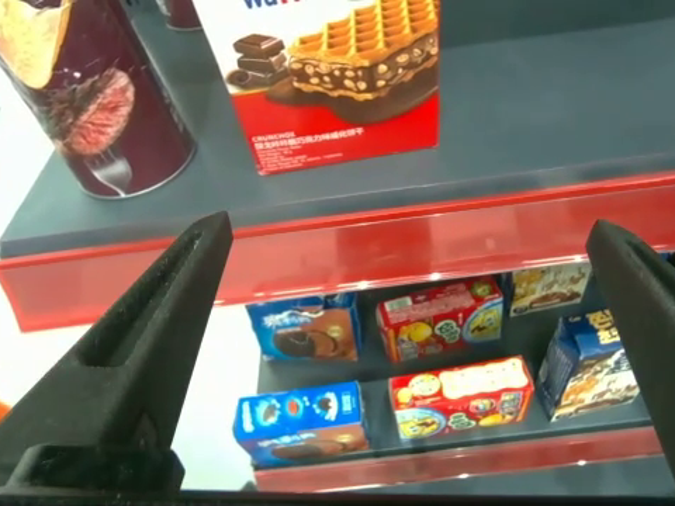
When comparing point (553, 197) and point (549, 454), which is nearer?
point (553, 197)

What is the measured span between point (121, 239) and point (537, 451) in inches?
18.61

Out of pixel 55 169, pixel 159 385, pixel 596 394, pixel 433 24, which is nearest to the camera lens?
pixel 159 385

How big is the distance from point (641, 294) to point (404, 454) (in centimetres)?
45.0

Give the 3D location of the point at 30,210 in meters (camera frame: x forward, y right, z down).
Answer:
(0.248, -0.159, -0.022)

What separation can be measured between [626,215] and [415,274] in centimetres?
9.7

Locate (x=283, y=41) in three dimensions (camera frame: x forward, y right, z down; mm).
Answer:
(184, -21, -83)

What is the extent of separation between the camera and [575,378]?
0.427 metres

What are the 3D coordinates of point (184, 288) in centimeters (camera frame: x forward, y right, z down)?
(9.8, -3.2, 0.8)

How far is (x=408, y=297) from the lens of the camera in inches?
20.79

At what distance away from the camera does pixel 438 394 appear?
0.457 meters

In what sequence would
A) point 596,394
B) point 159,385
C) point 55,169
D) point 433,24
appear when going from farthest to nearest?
point 596,394 → point 55,169 → point 433,24 → point 159,385

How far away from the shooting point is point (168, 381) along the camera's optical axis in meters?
0.090

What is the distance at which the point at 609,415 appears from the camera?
1.560ft

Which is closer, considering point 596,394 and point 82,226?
point 82,226

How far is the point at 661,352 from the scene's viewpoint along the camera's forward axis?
87 mm

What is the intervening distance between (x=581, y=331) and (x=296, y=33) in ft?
1.231

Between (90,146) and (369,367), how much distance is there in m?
0.423

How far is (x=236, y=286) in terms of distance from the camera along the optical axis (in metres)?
0.227

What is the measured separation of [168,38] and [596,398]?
1.710 feet

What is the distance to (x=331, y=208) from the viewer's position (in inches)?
8.40

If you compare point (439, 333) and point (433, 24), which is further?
point (439, 333)

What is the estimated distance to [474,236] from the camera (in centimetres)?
20.5
